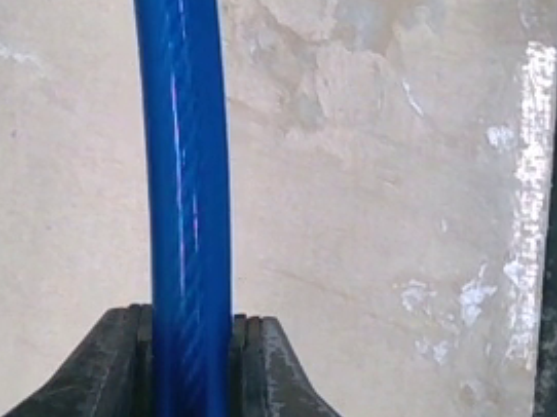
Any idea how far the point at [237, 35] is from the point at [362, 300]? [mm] 123 mm.
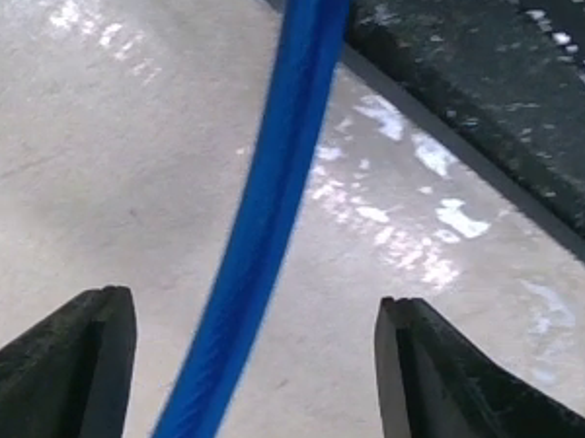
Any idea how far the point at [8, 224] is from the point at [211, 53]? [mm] 73 mm.
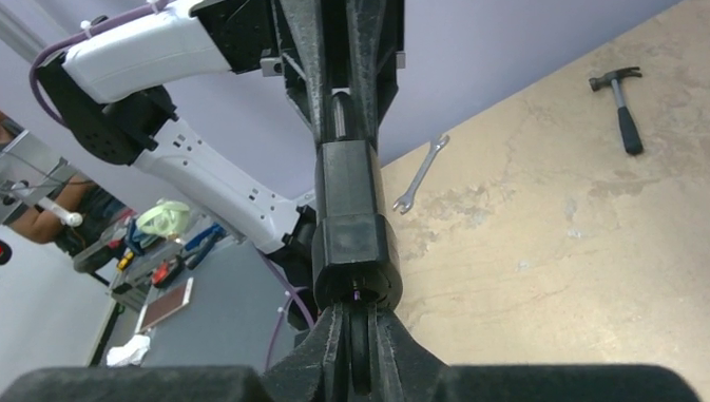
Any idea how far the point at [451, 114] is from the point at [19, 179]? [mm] 1124 mm.
